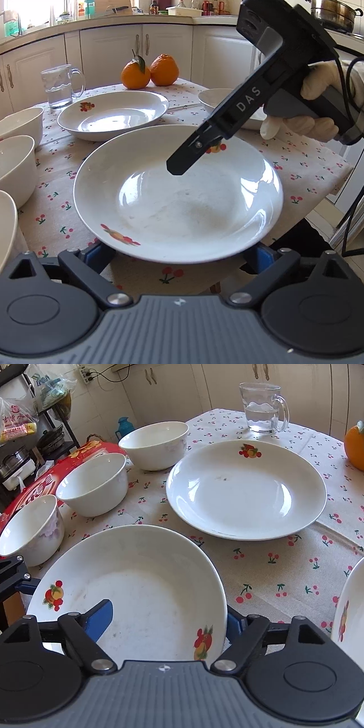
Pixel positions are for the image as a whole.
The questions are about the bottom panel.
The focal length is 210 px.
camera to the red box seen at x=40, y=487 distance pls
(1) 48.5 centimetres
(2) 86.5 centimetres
(1) 48.5 centimetres
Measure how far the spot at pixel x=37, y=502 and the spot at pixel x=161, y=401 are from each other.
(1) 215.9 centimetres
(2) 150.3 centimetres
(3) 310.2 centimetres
(2) 150.3 centimetres
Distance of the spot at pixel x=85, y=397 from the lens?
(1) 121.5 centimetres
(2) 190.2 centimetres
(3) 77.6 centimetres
(1) 121.5 centimetres
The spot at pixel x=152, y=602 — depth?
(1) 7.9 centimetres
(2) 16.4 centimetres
(2) 16.4 centimetres
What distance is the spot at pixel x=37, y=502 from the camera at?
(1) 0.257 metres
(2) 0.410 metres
(1) 0.257 metres
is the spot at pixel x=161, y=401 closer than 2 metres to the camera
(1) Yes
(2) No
(1) Yes
